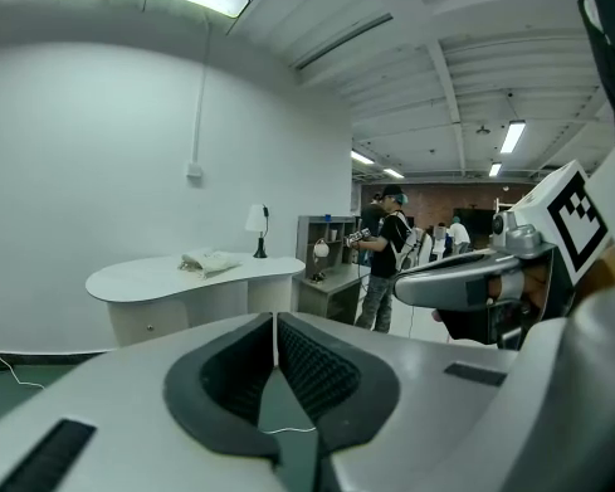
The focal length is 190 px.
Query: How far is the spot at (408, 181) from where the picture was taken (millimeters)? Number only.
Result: 5039
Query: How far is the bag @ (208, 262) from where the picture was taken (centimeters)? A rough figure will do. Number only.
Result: 85
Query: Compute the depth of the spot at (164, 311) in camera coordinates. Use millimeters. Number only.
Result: 655
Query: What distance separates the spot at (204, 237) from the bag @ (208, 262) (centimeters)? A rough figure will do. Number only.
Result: 44
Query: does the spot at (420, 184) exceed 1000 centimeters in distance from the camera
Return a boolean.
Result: false
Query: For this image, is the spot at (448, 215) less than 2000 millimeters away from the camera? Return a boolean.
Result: false
